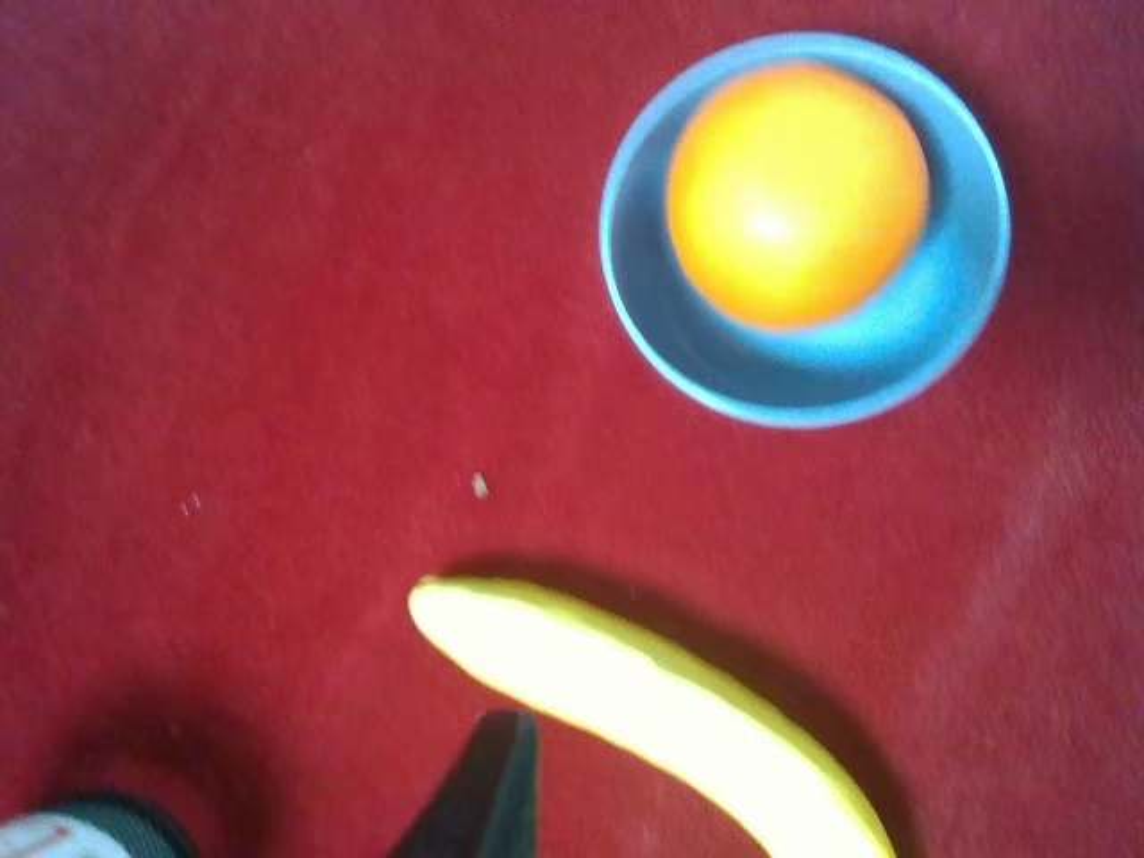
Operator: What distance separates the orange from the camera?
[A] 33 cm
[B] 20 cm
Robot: A
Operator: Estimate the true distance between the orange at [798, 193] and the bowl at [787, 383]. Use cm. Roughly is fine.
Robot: 6 cm.
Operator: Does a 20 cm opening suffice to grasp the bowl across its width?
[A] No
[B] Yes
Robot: B
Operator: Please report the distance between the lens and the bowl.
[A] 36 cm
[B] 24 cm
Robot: A
